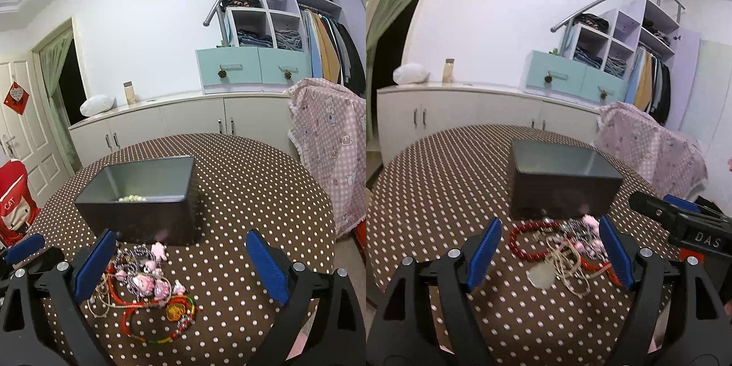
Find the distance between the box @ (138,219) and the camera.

172 mm

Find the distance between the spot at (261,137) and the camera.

931 mm

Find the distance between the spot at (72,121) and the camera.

2089 mm

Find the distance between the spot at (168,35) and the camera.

1002 mm

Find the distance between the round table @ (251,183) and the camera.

262 mm

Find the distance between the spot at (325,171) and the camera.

615 mm

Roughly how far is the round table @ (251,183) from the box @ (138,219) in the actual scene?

183 mm

